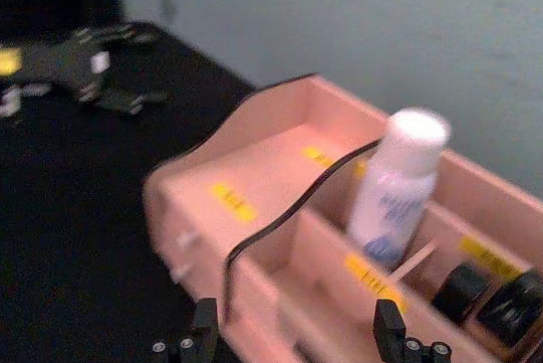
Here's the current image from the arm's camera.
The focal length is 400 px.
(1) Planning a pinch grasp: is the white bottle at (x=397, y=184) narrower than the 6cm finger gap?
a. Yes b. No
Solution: a
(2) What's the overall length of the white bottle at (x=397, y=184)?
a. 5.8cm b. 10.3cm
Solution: b
